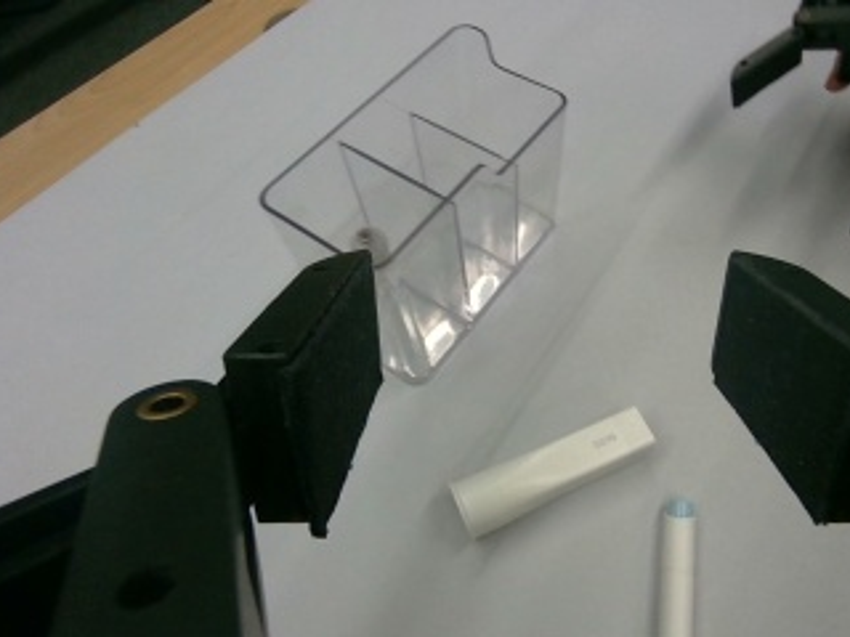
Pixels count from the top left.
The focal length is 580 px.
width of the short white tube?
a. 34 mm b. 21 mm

b

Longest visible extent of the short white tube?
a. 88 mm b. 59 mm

a

